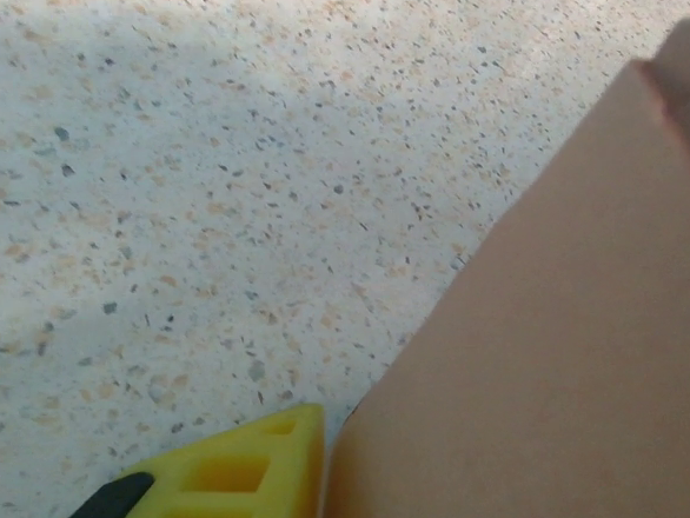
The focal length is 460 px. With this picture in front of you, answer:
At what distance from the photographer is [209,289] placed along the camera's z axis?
0.122 metres

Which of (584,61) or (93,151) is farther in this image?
(584,61)

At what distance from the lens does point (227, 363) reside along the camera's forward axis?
0.116 meters

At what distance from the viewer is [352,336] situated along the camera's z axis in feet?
0.425

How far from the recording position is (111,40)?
0.470 feet

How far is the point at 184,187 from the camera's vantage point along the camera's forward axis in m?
0.131

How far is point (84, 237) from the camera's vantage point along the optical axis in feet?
0.384

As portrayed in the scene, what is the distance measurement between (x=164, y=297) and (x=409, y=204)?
8.2 centimetres

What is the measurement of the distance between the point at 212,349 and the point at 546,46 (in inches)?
8.37

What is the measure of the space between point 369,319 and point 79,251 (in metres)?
0.078

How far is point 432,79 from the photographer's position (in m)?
0.184

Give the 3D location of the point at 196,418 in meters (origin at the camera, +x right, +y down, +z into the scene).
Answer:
(-0.035, 0.038, 0.109)

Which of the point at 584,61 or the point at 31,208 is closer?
the point at 31,208

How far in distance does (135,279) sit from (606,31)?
0.271m

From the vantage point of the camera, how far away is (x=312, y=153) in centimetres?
15.1

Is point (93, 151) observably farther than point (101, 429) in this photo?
Yes

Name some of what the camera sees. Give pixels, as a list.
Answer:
- cardboard panel (564,331)

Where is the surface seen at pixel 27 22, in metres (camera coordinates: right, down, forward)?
(-0.094, -0.070, 0.136)
